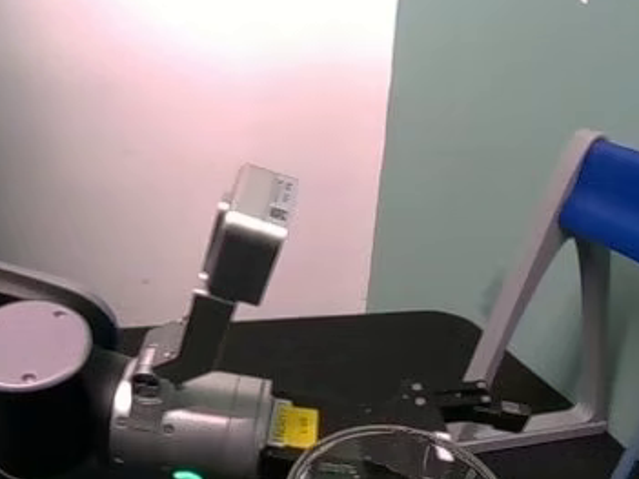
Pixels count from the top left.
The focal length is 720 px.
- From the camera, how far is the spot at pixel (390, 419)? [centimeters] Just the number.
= 37.8
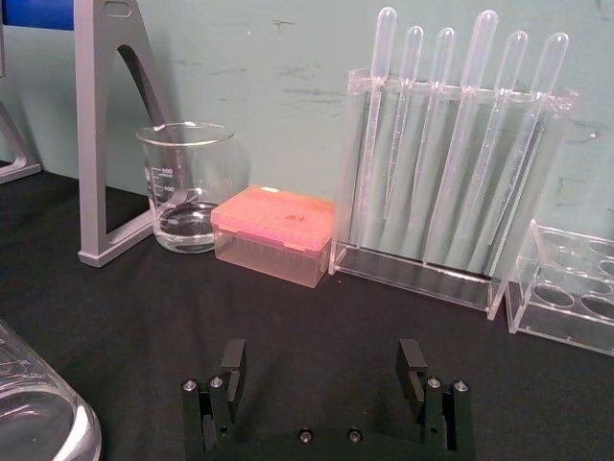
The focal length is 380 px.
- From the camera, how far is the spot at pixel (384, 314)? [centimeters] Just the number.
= 32.4
